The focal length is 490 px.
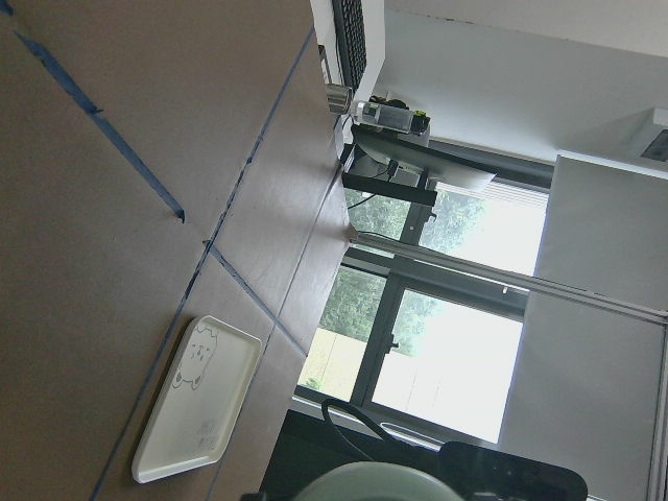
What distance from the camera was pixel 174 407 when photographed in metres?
0.658

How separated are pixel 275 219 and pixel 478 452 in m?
0.598

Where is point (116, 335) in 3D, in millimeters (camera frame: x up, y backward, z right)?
(-84, -493, -222)

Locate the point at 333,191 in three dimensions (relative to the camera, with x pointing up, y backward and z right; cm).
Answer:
(14.9, -116.7, -0.3)

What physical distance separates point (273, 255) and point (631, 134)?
230.0 cm

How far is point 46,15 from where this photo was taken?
32.4 cm

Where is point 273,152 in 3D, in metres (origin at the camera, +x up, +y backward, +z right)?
(0.157, -0.758, -0.094)

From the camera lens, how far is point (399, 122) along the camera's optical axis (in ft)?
4.953

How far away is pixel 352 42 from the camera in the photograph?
1255 millimetres

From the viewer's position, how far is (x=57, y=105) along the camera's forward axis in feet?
1.157

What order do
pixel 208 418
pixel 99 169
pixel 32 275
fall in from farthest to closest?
1. pixel 208 418
2. pixel 99 169
3. pixel 32 275

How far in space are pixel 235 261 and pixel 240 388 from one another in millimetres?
289

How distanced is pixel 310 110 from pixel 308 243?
0.318 m

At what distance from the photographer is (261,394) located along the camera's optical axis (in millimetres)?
1031

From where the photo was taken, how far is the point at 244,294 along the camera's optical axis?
799 mm

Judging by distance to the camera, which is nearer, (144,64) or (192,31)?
(144,64)

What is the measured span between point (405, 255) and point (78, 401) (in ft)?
3.607

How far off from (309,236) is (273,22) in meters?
0.508

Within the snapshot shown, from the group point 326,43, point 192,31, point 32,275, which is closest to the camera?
point 32,275

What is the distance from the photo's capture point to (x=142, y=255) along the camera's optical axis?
19.68 inches

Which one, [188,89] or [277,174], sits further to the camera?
[277,174]

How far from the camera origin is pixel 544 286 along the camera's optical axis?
137.5 cm

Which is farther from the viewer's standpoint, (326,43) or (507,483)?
(326,43)
